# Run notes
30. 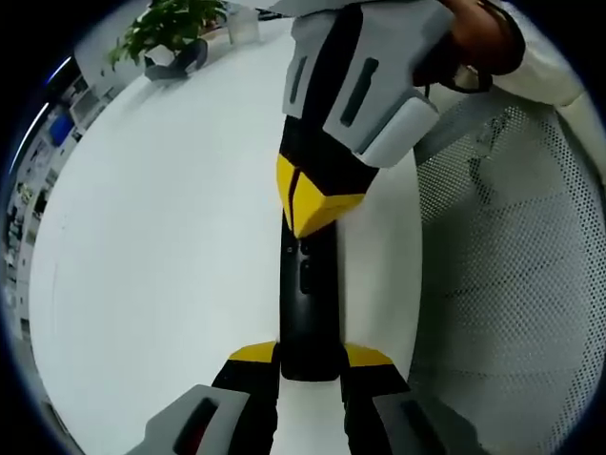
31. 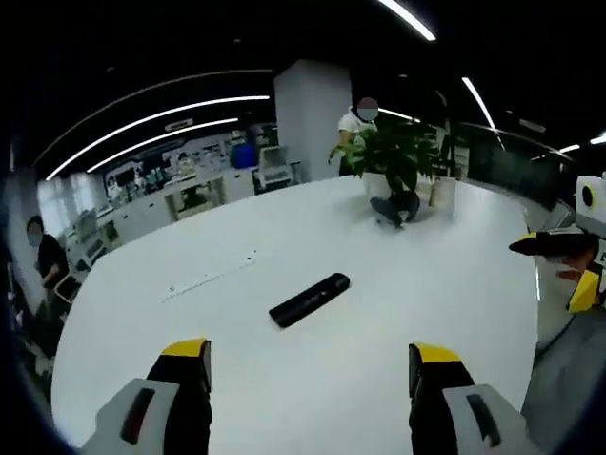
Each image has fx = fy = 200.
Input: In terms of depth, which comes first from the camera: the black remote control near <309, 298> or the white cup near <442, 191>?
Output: the black remote control
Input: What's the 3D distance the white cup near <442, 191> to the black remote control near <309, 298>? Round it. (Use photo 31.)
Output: 59 cm
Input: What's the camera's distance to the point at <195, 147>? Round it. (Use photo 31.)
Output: 385 cm
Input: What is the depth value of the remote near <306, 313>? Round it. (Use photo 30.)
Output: 12 cm
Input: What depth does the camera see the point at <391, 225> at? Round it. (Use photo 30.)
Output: 15 cm
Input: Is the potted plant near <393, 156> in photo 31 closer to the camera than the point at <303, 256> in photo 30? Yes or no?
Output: no
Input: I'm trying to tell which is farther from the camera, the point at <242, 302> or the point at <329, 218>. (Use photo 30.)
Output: the point at <242, 302>
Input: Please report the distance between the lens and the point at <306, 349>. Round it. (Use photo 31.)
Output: 24 cm
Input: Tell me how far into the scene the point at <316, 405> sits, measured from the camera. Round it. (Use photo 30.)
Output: 10 cm
